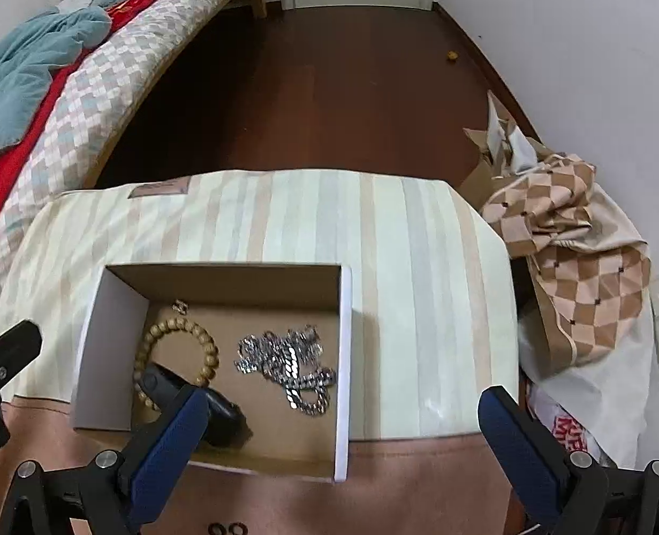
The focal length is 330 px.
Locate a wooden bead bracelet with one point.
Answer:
(208, 345)

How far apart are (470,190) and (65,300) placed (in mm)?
761

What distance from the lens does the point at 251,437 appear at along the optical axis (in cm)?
21.0

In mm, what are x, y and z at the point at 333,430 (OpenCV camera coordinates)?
(2, 114, 212)

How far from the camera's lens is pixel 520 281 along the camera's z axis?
22.47 inches

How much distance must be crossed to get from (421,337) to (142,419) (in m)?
0.233

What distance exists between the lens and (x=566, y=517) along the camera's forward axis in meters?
0.040

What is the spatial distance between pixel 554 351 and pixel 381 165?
691mm

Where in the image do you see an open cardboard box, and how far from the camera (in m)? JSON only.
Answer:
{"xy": [104, 349], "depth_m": 0.194}

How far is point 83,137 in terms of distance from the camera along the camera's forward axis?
415mm

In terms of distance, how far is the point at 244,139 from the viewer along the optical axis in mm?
1004

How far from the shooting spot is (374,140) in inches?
38.46

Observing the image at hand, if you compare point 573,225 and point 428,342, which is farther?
point 573,225

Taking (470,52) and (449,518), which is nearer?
(449,518)

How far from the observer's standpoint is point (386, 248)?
27.0cm

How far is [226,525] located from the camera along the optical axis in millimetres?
178

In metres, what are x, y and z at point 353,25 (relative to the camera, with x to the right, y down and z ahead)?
(0.114, -1.323, 1.440)

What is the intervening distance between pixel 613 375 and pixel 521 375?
8.91 inches

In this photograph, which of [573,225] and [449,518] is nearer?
[449,518]
